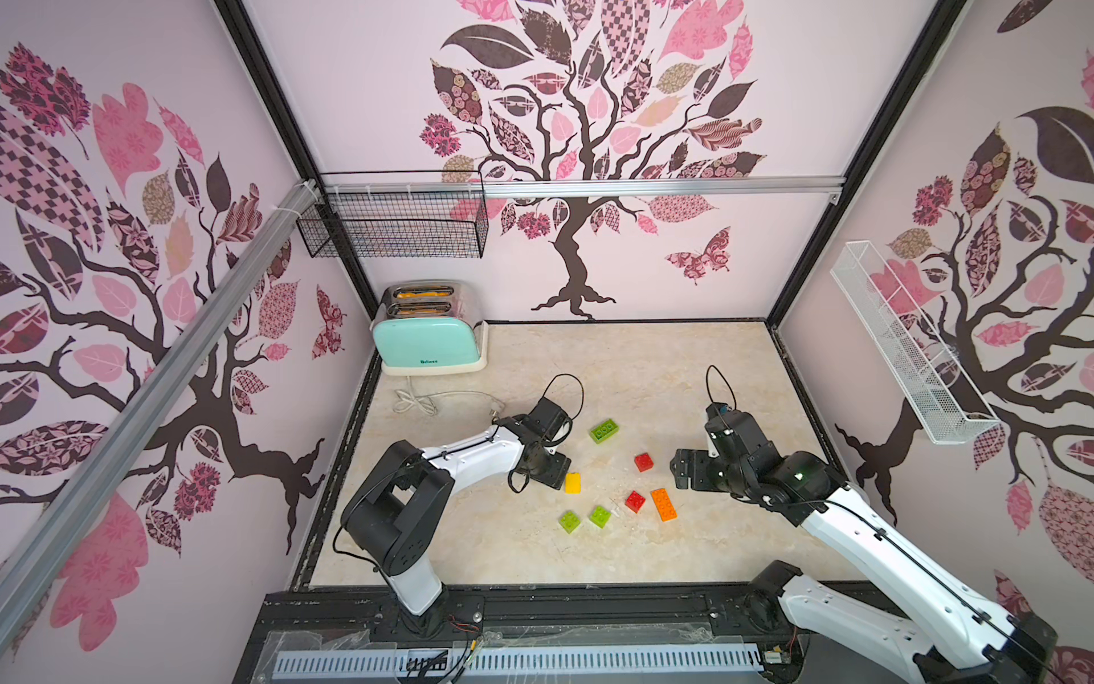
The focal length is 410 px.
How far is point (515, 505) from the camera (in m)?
0.891
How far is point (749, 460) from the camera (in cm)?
55.8
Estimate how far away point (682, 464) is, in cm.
69.5
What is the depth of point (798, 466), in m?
0.526
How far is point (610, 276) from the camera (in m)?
1.171
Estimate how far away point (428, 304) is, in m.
1.033
